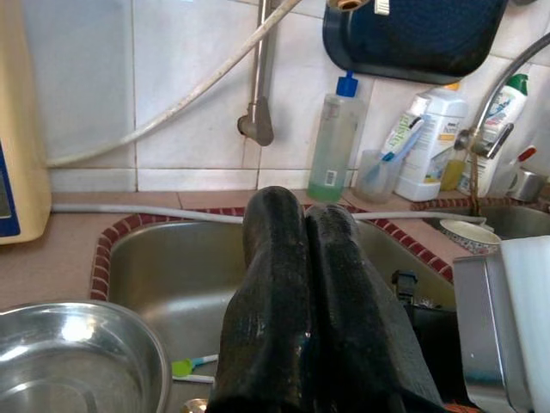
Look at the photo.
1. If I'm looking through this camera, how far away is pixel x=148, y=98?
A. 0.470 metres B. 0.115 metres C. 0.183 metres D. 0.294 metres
A. 0.470 metres
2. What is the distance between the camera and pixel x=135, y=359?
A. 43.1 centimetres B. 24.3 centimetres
B. 24.3 centimetres
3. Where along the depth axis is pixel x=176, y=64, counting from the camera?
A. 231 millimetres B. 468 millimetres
B. 468 millimetres
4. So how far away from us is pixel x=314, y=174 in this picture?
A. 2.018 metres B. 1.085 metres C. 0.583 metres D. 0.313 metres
C. 0.583 metres
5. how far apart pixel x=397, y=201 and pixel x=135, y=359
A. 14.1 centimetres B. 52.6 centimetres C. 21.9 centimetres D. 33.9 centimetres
B. 52.6 centimetres
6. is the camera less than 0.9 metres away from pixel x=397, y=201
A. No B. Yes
B. Yes
